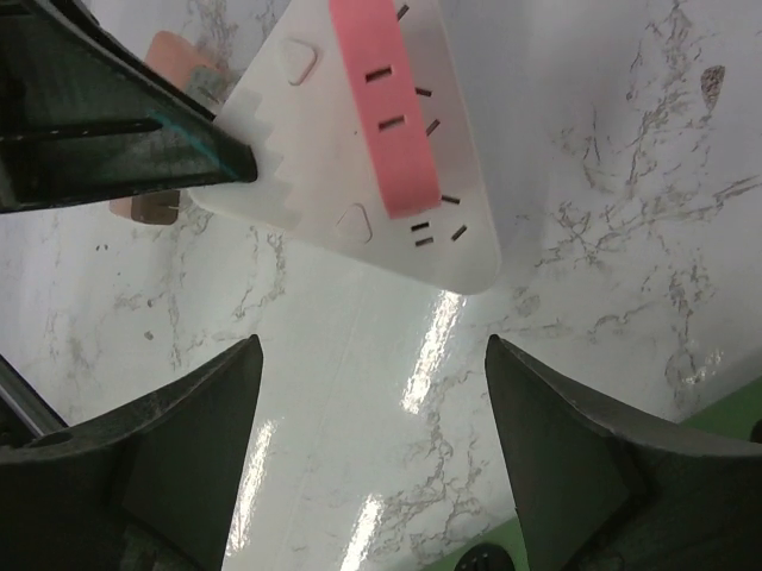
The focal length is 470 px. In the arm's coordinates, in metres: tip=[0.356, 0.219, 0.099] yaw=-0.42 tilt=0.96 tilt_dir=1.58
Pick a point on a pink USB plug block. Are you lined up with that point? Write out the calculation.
Pink USB plug block: pixel (366, 24)
Where the gripper would land if lowered straight down: (465, 325)
Offset right in the picture ≈ 0.015 m, ignoring height (the point only appears left of the landing spot because of the viewpoint)
Offset up in the picture ≈ 0.087 m
Picture right, in the arm's axes = (cos(yaw), sin(yaw)) = (cos(-0.42), sin(-0.42)) = (0.913, -0.408)
Picture up, in the arm's axes = (-sin(yaw), cos(yaw)) = (0.408, 0.913)
Move = offset right × picture right + offset up × picture up = 0.015 × (0.913, -0.408) + 0.087 × (0.408, 0.913) = (0.049, 0.073) m
Target = tip + move = (0.356, 0.219) + (0.049, 0.073) = (0.405, 0.292) m
Length of the move = √(0.049² + 0.073²) = 0.088 m
Lined up (within 0.02 m)? 0.088 ≥ 0.02, so no
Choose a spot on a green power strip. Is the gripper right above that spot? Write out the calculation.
Green power strip: pixel (731, 419)
Where the gripper would land if lowered straight down: (465, 325)
Offset right in the picture ≈ 0.104 m
Offset up in the picture ≈ -0.028 m
Picture right, in the arm's axes = (cos(yaw), sin(yaw)) = (cos(-0.42), sin(-0.42)) = (0.913, -0.408)
Picture up, in the arm's axes = (-sin(yaw), cos(yaw)) = (0.408, 0.913)
Move = offset right × picture right + offset up × picture up = 0.104 × (0.913, -0.408) + (-0.028) × (0.408, 0.913) = (0.084, -0.068) m
Target = tip + move = (0.356, 0.219) + (0.084, -0.068) = (0.440, 0.151) m
Length of the move = √(0.084² + (-0.068)²) = 0.108 m
Lined up (within 0.02 m)? 0.108 ≥ 0.02, so no
